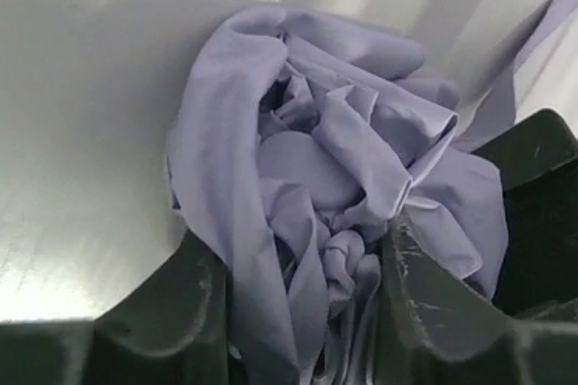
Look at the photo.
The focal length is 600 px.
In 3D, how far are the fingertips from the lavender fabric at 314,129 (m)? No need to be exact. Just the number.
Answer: 0.03
